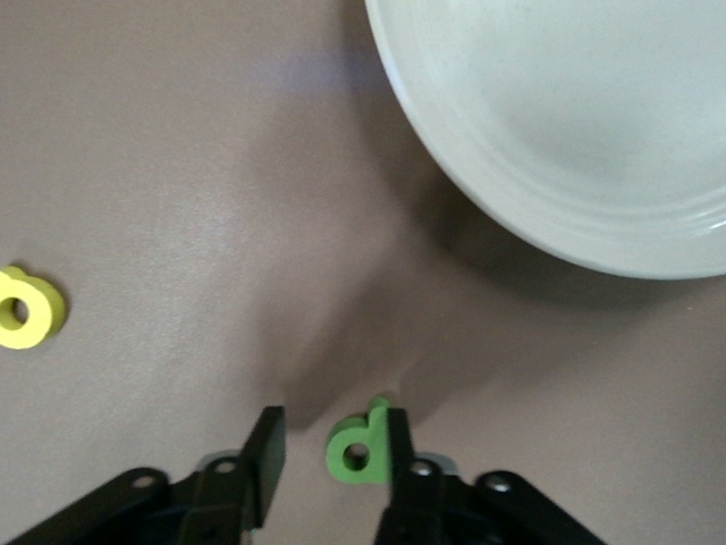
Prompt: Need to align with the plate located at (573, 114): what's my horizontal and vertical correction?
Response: 8.1 cm right and 11.5 cm up.

